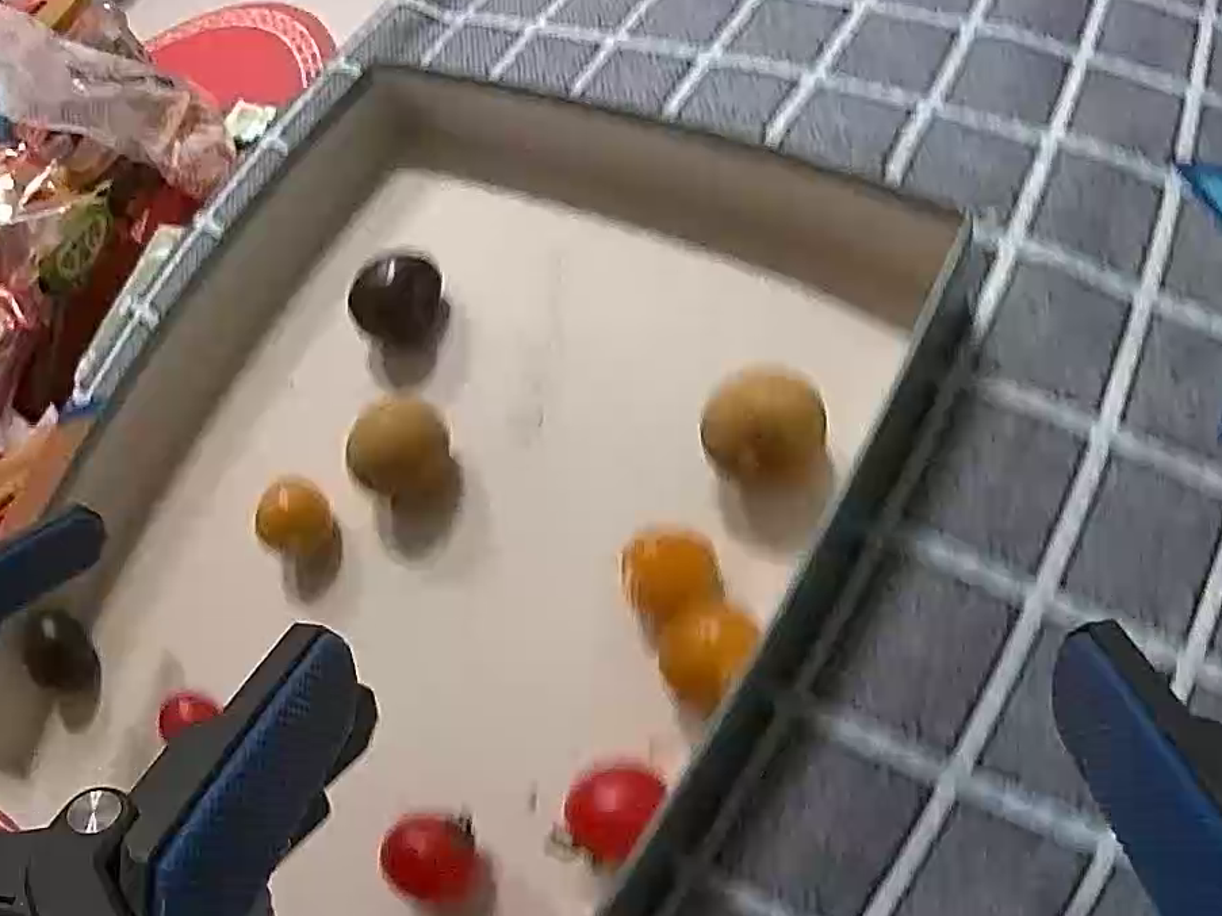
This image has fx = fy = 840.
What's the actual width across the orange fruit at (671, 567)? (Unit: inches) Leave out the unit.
0.8
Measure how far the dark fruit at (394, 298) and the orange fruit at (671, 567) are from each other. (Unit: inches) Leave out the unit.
4.3
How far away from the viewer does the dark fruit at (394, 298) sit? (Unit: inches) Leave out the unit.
8.5
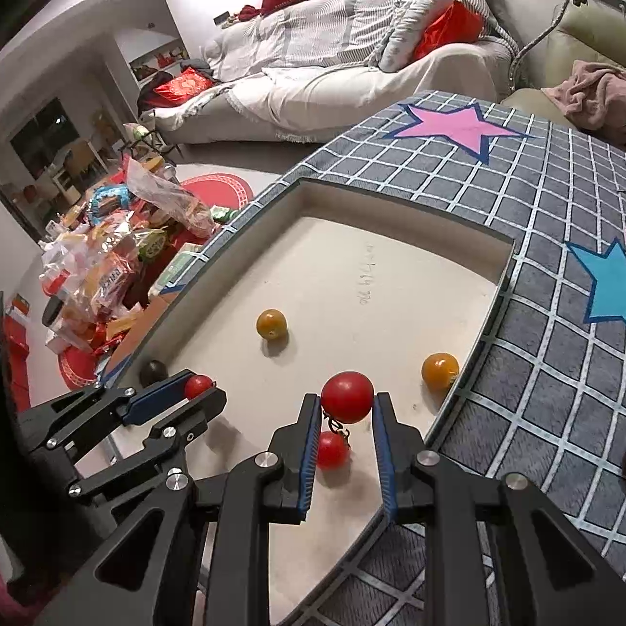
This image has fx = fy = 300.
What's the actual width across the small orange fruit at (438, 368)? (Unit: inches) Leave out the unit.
0.8
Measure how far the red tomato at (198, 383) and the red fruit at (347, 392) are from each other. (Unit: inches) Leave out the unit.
4.0
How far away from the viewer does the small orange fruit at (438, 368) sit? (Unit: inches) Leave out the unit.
6.3
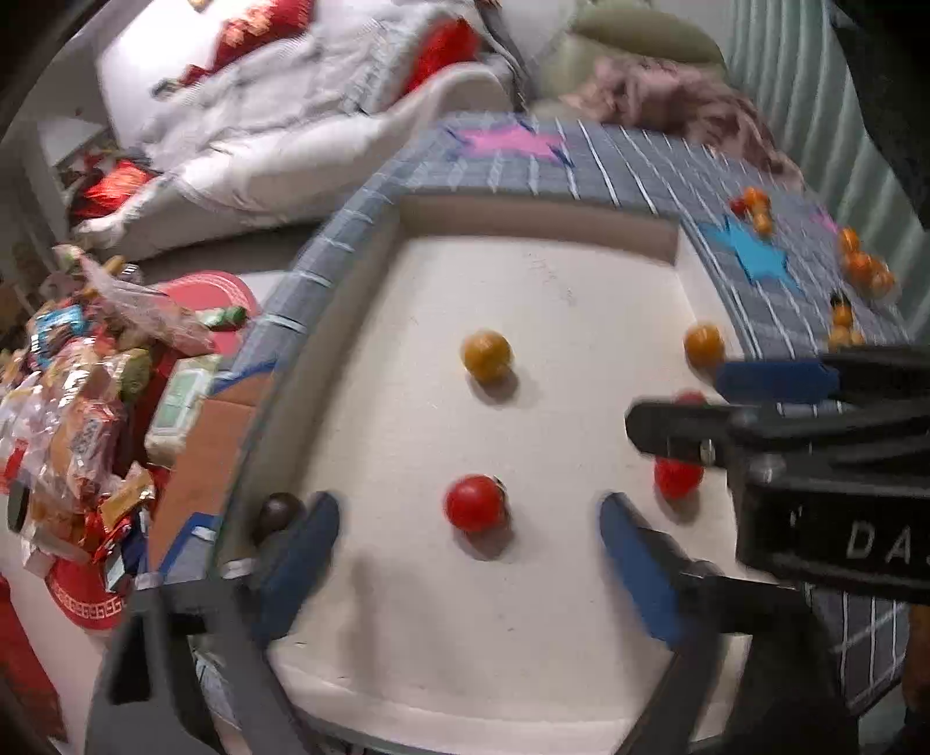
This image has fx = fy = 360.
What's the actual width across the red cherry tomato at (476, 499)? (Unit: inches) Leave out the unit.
0.8
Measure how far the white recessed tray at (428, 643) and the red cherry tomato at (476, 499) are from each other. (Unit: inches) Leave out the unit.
2.2
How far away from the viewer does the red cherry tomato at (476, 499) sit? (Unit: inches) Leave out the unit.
4.5
